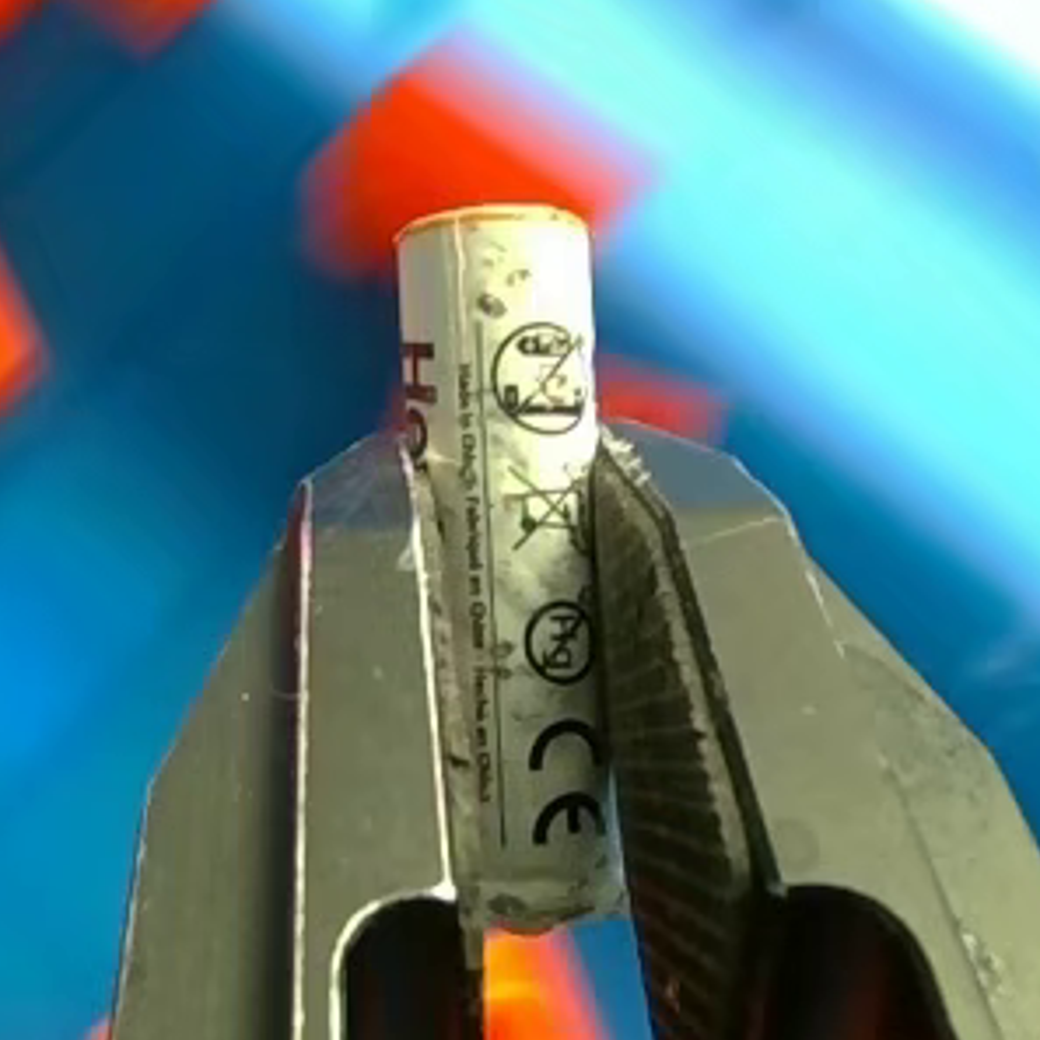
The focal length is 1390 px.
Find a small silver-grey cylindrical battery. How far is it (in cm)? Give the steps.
Position in the image: (498, 337)
Edges: (491, 207), (523, 928)
Apparent size = sqrt((523 - 491)^2 + (928 - 207)^2) = 722 px
Actual size ≈ 4.7 cm
Depth = focal length * actual size / apparent size = 1390 * 4.7 / 722 = 9.0 cm
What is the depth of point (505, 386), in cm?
9.1
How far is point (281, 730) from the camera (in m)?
0.07
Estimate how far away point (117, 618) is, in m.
0.15
